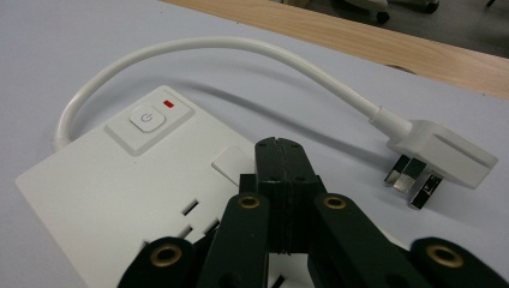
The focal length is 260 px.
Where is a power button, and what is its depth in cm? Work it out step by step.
Pixel: (147, 119)
Endpoints: (138, 126), (155, 109)
Size in the image = sqrt((155 - 138)^2 + (126 - 109)^2) = 24 px
True size ≈ 1.2 cm
Depth = focal length * true size / size in the image = 260 * 1.2 / 24 = 13.0 cm
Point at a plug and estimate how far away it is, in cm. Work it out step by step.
Pixel: (441, 155)
Endpoints: (403, 191), (442, 126)
Size in the image = sqrt((442 - 403)^2 + (191 - 126)^2) = 76 px
True size ≈ 3.4 cm
Depth = focal length * true size / size in the image = 260 * 3.4 / 76 = 11.6 cm
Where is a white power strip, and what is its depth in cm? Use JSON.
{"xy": [137, 185], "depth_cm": 11.1}
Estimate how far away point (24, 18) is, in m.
0.24
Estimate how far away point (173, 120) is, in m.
0.13
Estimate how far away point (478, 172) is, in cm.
11.1
